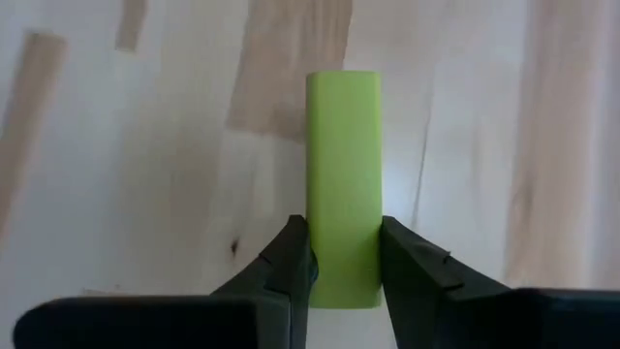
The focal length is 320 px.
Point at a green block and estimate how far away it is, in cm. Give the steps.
Position in the image: (343, 92)
Edge pixels: (343, 71), (343, 307)
Size in pixels = 307 - 71 = 236 px
Physical size ≈ 7.3 cm
Distance from the camera = focal length * physical size / size in pixels = 320 * 7.3 / 236 = 9.9 cm
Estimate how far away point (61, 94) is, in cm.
12.9
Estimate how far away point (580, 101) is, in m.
0.154
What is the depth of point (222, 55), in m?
0.138
